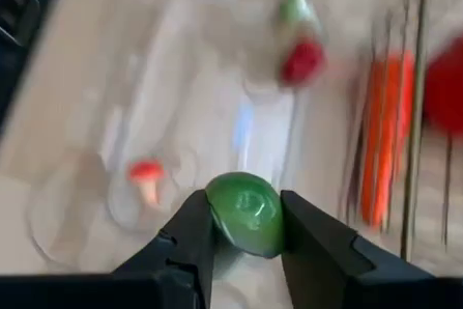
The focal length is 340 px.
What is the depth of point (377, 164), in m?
0.265
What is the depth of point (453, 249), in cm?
28.2
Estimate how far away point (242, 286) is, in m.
0.266
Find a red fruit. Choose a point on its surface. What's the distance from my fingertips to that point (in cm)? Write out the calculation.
Where the fingertips would meet: pixel (244, 216), depth ≈ 10.9 cm
Red fruit: pixel (307, 59), depth ≈ 26.7 cm
Forward = object depth − fingertip depth = 26.7 − 10.9 = 15.8 cm
Right of the fingertips ≈ 6.5 cm
Down from the fingertips ≈ -9.8 cm
Distance = √(forward² + right² + down²) = √(15.8² + 6.5² + (-9.8)²) = 19.7 cm
